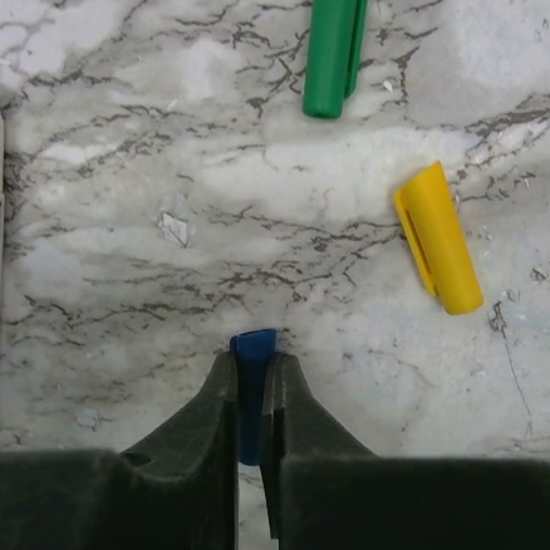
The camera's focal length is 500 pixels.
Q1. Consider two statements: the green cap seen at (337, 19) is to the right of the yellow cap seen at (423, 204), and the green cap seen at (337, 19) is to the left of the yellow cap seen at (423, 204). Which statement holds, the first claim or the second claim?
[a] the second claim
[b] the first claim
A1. [a]

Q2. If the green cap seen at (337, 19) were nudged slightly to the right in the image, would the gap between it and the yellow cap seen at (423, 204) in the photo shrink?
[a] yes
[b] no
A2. [a]

